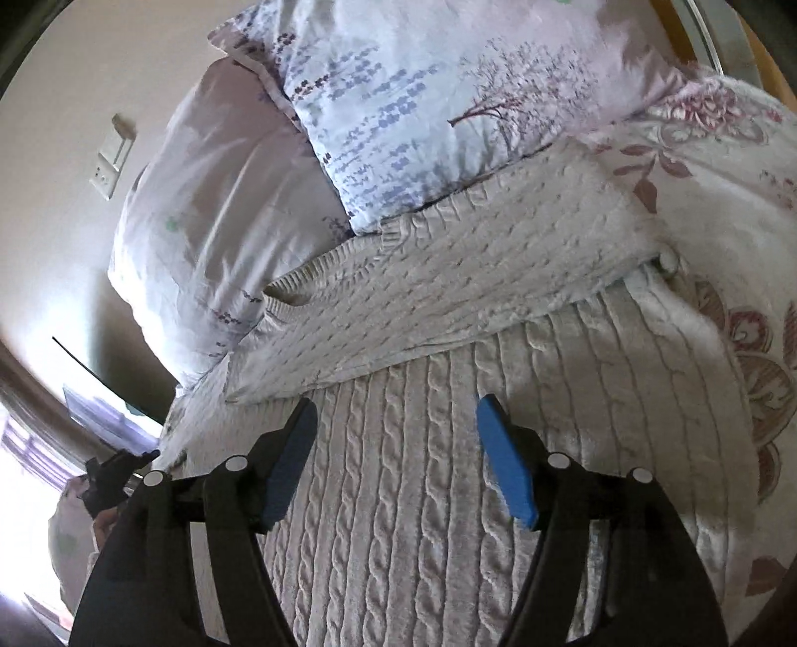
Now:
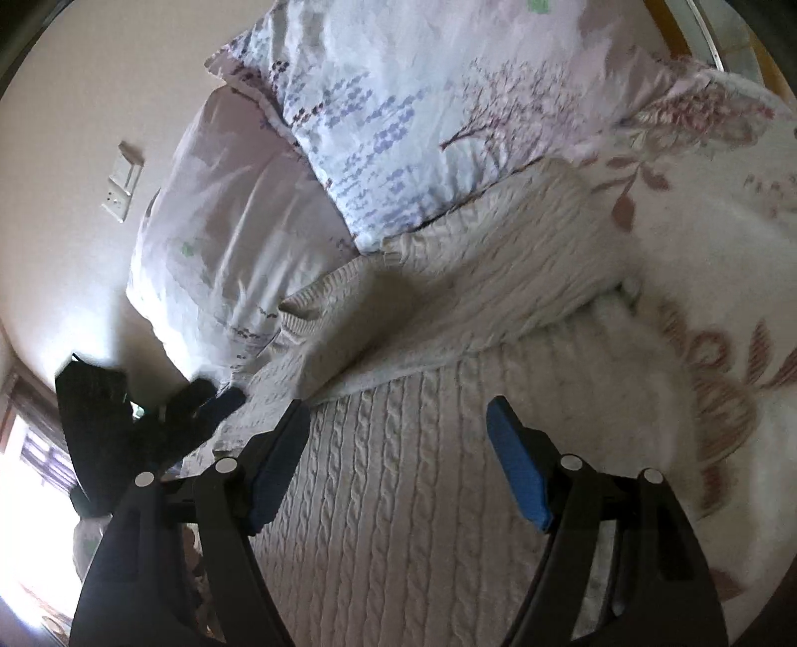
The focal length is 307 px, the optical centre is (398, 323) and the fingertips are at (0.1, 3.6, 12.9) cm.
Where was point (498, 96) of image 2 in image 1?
[514, 76]
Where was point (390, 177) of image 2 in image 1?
[393, 152]
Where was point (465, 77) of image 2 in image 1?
[481, 55]
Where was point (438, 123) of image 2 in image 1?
[449, 98]
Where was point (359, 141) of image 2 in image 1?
[363, 114]
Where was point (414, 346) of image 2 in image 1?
[418, 327]
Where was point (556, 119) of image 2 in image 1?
[572, 104]
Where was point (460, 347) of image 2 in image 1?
[475, 326]
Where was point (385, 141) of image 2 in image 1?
[391, 114]
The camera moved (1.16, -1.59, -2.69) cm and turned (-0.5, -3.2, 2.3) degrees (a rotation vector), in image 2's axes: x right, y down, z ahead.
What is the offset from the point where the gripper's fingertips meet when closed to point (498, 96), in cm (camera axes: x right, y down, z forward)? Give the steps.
Match in image 1: (514, 76)
Lens distortion: too large to triangulate
Estimated depth ~ 19.4 cm
Right of the camera ~ 8.4 cm
Down from the camera ~ -18.9 cm
From the fingertips = (right, down, depth) - fingertips = (8.4, -18.9, 19.4) - (0.1, 3.6, 12.9) = (8.3, -22.5, 6.5) cm
Between the fingers? no
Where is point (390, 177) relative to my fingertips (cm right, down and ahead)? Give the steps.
Match in image 1: (393, 152)
Lens distortion: too large to triangulate
Estimated depth ~ 27.2 cm
Right of the camera ~ -0.8 cm
Down from the camera ~ -14.1 cm
From the fingertips = (right, down, depth) - fingertips = (-0.8, -14.1, 27.2) - (0.1, 3.6, 12.9) = (-0.9, -17.7, 14.3) cm
Between the fingers? no
